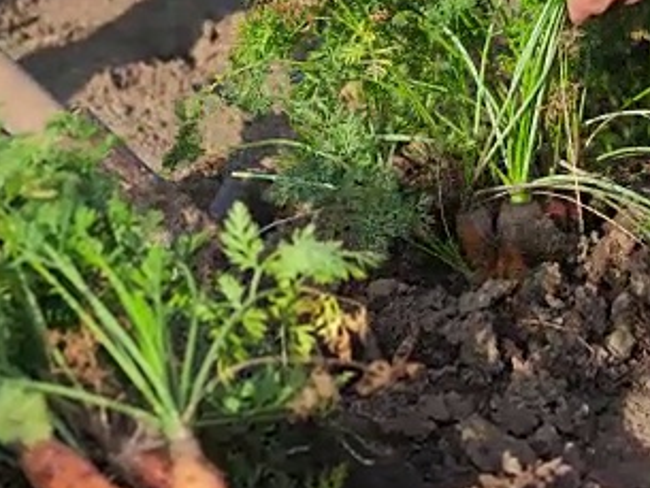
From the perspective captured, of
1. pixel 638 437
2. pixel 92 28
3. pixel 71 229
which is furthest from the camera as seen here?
pixel 92 28

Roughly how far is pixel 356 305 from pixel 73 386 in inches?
15.0

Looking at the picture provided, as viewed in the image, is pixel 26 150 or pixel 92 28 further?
pixel 92 28

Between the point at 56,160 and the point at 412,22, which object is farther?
the point at 412,22

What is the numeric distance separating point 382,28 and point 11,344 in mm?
989

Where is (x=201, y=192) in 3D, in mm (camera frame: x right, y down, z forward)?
(-192, -79, 2791)

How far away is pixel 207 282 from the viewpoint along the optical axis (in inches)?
75.5

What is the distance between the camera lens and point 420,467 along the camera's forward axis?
80.6 inches

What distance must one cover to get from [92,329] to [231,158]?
3.93 feet

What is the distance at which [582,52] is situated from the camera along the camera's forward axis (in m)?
2.69

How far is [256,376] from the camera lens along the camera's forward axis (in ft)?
5.82

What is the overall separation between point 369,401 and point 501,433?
169 millimetres

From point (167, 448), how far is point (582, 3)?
33.9 inches

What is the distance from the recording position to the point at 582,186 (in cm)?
258

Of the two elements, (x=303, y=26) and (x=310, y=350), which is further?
(x=303, y=26)

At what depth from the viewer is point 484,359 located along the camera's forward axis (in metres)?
2.33

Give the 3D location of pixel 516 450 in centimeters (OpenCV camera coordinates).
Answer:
(22, 24, 207)

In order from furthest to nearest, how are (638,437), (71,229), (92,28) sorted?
(92,28) → (638,437) → (71,229)

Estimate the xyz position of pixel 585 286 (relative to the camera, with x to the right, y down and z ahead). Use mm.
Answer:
(353, 58, 2475)

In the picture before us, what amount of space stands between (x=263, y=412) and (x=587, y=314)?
0.79 meters

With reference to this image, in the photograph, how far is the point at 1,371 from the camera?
1647 mm

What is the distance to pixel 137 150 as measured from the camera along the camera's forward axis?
3.18m

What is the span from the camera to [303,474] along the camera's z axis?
1.92 m
